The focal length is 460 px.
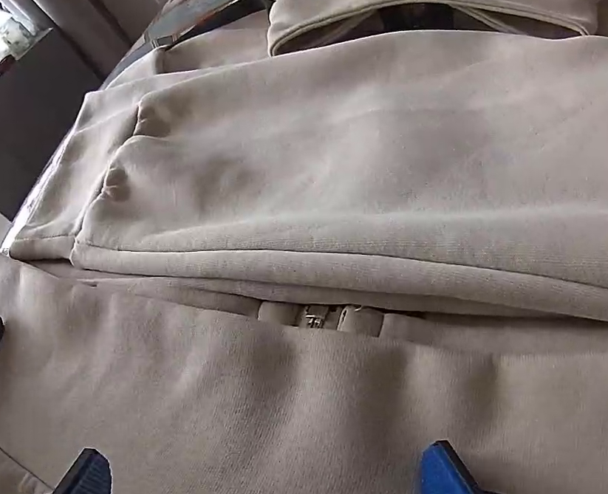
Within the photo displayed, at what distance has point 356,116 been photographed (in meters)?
0.204

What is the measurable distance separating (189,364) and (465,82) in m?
0.171

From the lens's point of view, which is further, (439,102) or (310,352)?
(439,102)

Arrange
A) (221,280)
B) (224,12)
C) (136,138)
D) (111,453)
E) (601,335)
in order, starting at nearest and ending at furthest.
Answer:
(601,335), (111,453), (221,280), (136,138), (224,12)

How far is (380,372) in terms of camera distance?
0.126 m

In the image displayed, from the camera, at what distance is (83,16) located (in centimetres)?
132.5

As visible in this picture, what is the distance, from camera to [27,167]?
127.4 cm

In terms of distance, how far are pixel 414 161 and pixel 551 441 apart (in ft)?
0.369

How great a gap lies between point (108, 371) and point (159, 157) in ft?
0.376

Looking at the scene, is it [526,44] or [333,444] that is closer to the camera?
[333,444]

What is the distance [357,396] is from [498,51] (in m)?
0.178

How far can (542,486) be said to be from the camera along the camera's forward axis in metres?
0.093

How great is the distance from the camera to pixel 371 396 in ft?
0.399

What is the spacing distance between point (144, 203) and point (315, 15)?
0.509 ft

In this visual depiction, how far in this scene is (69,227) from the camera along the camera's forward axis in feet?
0.718

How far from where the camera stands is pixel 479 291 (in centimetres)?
12.3

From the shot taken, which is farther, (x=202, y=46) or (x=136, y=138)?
(x=202, y=46)

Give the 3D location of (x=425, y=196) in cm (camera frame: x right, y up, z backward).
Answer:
(4.4, 1.9, -15.8)

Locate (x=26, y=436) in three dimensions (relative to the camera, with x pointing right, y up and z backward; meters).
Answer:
(-0.118, -0.076, -0.153)

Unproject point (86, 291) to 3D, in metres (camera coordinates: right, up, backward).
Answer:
(-0.099, -0.018, -0.190)

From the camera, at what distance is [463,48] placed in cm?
20.3

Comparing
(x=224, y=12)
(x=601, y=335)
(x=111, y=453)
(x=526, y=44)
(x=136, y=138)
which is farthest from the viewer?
(x=224, y=12)

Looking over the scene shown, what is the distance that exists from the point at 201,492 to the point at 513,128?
0.571 ft
